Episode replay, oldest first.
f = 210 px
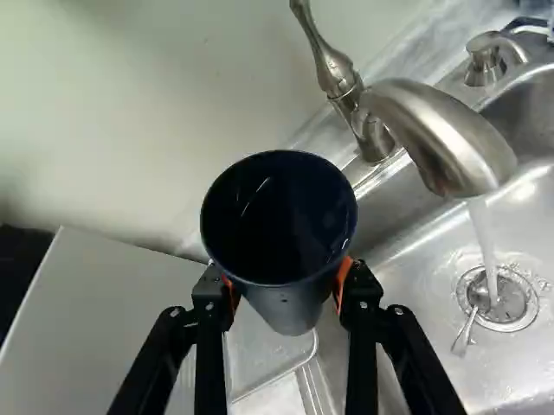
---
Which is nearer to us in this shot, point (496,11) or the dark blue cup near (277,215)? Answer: dark blue cup near (277,215)
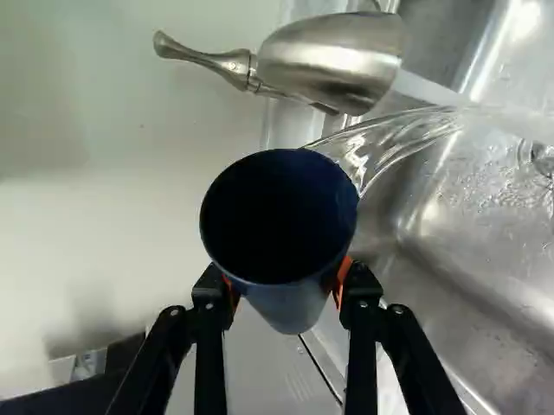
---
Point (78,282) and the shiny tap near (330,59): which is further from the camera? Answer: point (78,282)
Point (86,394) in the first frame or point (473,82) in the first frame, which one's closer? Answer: point (86,394) in the first frame
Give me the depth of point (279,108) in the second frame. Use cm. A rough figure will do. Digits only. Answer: 39
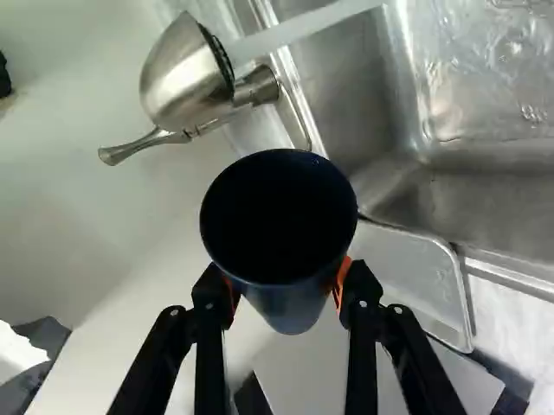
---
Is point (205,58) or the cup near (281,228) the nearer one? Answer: point (205,58)
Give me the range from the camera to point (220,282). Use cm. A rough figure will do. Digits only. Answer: 13
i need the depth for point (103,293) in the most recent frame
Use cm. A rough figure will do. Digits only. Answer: 37
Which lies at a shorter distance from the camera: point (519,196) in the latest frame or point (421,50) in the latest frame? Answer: point (519,196) in the latest frame
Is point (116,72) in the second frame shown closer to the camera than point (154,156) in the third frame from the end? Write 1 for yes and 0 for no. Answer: 1
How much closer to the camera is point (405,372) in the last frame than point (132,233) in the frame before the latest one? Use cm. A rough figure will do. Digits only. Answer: 30
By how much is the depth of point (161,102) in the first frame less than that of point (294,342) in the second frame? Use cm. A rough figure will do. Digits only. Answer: 12
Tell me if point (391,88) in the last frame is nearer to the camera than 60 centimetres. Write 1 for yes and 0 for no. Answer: 1
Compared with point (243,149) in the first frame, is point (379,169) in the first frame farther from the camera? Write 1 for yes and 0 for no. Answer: 0
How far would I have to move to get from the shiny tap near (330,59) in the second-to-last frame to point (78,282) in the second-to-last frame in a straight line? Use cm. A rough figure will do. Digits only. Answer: 56
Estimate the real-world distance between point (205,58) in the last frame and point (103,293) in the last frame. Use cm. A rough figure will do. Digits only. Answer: 46
